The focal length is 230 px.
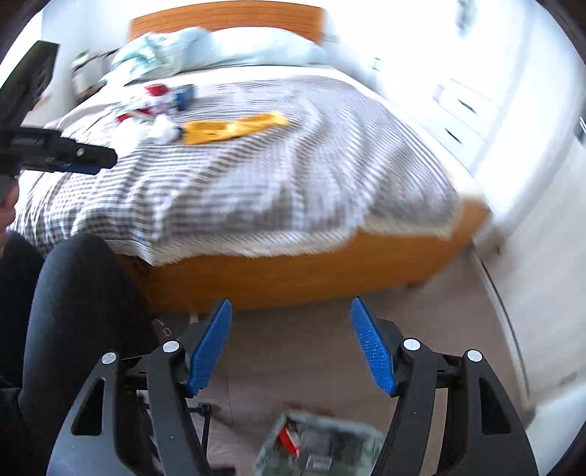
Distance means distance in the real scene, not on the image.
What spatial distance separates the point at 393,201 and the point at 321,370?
1.602 ft

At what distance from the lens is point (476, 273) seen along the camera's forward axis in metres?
0.867

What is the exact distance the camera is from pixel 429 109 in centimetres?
105.4

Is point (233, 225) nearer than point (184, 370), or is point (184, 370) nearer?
point (184, 370)

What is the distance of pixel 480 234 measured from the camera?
860mm

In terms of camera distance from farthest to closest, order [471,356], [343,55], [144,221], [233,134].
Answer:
[343,55]
[233,134]
[144,221]
[471,356]

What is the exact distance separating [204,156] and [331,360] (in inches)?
23.74

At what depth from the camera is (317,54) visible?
1172 millimetres

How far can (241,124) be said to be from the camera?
1.404ft

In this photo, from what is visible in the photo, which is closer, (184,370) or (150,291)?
(184,370)

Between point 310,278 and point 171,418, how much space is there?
0.463m

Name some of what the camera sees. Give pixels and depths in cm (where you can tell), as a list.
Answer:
- yellow wrapper (235, 130): 41.4 cm
- pale blue pillow (205, 50)
- green patterned trash bag (320, 449)

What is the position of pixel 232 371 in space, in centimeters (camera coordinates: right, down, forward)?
(-16.4, 36.2, 52.9)

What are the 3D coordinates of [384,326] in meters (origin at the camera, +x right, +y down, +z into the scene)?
(0.039, 0.037, 0.086)

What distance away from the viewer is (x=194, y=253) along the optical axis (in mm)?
332

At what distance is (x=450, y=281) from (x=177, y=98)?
1213 millimetres

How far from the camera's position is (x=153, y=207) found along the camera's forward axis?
28.3 centimetres

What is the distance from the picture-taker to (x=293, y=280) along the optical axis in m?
0.488
